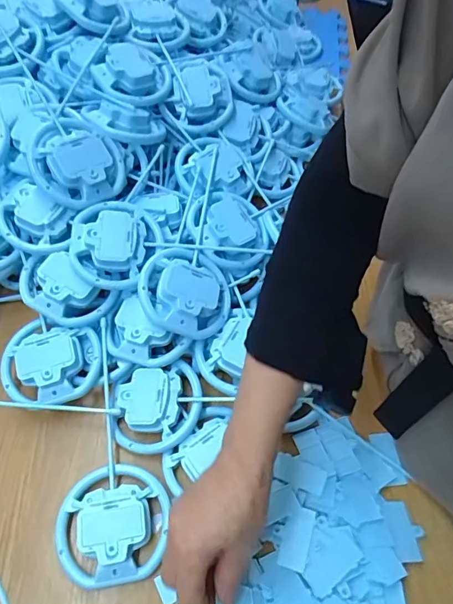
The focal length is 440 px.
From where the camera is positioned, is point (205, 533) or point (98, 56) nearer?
point (205, 533)

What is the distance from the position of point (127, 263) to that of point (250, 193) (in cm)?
20.9

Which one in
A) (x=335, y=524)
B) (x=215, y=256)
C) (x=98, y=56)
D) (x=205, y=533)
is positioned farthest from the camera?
(x=98, y=56)

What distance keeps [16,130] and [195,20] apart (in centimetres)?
36.8

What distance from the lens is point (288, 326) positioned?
0.372 m

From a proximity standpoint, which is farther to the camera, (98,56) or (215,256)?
(98,56)

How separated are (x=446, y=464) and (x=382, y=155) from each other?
282 millimetres

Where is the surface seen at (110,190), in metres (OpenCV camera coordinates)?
(-0.134, -0.129, 0.509)

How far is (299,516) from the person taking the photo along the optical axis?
0.413 metres

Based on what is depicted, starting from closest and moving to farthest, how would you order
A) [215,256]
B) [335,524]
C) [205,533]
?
[205,533] < [335,524] < [215,256]

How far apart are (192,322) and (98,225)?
146 mm

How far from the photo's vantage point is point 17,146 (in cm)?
50.3

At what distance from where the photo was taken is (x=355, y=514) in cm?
41.5

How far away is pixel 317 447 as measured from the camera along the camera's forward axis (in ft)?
1.501

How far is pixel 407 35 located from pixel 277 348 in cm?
23.4

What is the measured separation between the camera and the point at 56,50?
594mm

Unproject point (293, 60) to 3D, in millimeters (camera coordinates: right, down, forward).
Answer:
(129, -463, 841)

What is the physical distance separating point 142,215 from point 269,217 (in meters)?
0.163

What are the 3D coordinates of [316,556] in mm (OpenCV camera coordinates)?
(81, 228, 395)

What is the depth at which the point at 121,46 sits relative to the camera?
1.917ft

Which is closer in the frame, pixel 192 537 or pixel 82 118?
pixel 192 537

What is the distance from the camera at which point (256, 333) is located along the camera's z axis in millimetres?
376

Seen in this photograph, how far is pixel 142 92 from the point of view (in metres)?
0.569
